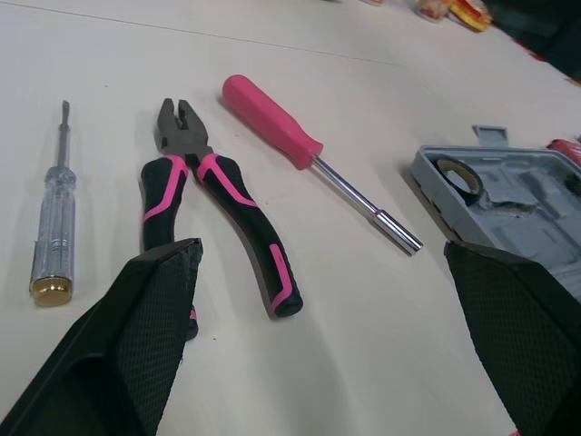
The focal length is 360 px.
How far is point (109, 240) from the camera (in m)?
0.154
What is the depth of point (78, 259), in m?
0.145
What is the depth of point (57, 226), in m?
0.135
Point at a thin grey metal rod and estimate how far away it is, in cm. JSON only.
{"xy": [379, 217], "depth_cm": 21.6}
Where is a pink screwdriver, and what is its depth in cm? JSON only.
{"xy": [281, 131], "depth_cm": 23.5}
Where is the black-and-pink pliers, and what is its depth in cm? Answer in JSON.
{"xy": [186, 150], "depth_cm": 19.6}
